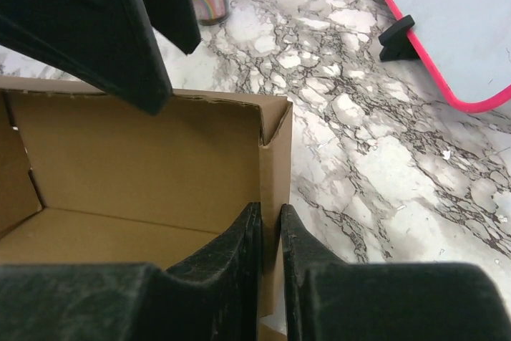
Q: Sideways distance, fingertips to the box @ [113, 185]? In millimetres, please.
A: left: 101
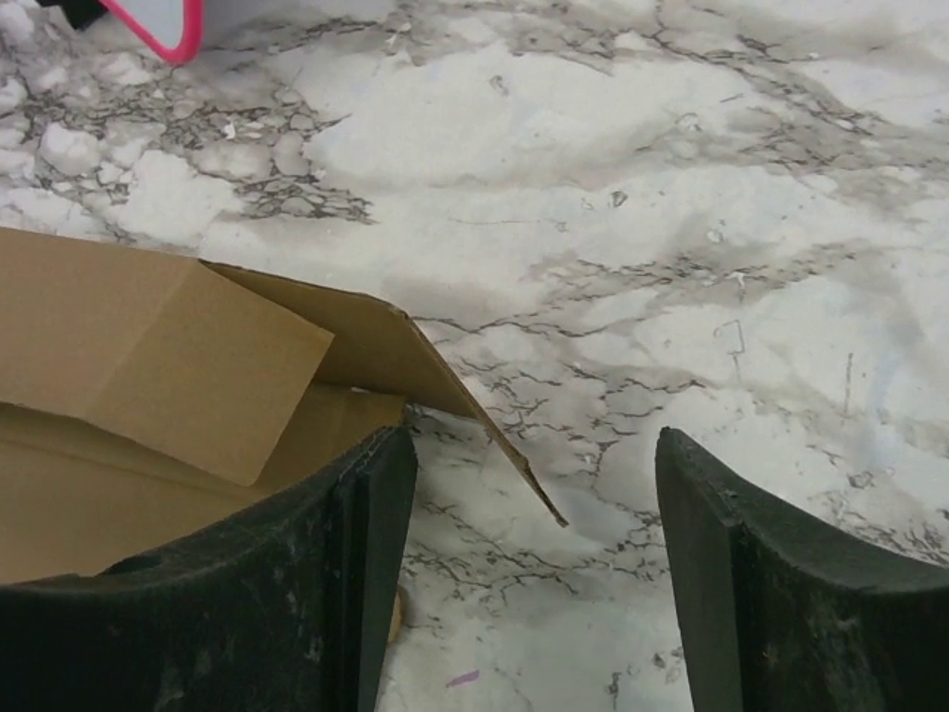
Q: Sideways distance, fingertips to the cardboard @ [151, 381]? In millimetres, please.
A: left: 88
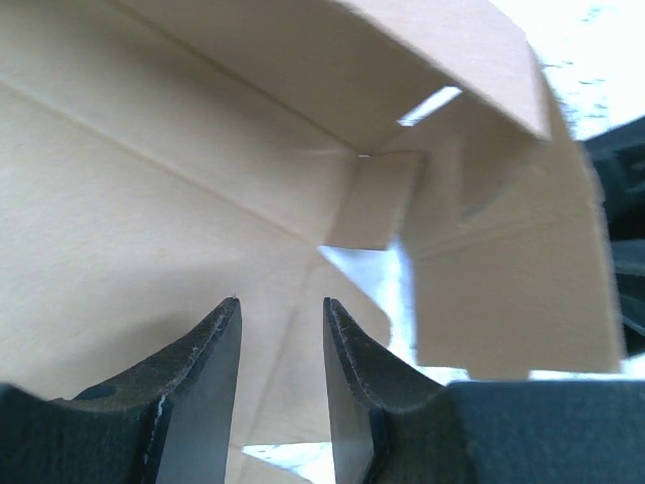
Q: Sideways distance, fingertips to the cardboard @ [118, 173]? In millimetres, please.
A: left: 62
